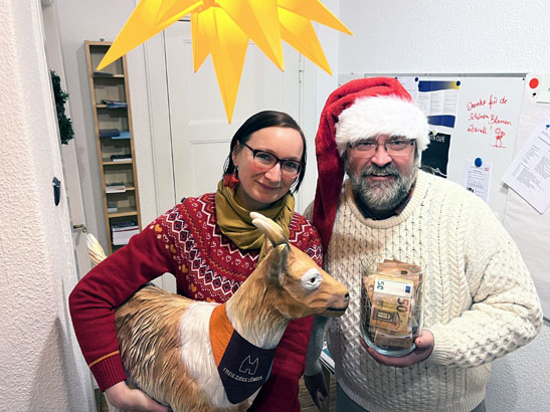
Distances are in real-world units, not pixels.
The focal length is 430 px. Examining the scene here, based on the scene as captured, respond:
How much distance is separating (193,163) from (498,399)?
6.66 ft

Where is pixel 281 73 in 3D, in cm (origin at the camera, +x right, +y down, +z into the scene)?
(4, -85, 272)

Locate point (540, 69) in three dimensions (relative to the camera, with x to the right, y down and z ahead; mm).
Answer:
(937, -481, 1495)

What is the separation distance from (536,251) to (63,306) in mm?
1568

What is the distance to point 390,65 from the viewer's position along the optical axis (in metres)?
2.25

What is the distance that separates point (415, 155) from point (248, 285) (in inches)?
23.2

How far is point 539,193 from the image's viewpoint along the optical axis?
153 centimetres

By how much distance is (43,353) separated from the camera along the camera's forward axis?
963mm

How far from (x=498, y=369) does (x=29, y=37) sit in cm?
200

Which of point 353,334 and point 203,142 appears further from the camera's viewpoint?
point 203,142

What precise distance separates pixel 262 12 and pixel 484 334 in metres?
0.83

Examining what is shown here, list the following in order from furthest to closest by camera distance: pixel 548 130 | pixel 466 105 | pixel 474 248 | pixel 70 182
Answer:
pixel 70 182 > pixel 466 105 > pixel 548 130 > pixel 474 248

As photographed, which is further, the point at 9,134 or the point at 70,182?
the point at 70,182

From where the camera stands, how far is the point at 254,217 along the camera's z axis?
76cm

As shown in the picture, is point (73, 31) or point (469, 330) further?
point (73, 31)

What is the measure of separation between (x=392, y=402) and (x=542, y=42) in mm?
1304

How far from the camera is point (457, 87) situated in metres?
1.85

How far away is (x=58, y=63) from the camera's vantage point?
205 cm

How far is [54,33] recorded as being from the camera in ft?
6.51

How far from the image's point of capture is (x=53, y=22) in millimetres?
1958

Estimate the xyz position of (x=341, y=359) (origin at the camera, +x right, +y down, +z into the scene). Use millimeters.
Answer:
(184, 425, 1188)

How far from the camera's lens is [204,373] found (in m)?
0.80

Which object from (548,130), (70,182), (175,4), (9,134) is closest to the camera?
(175,4)
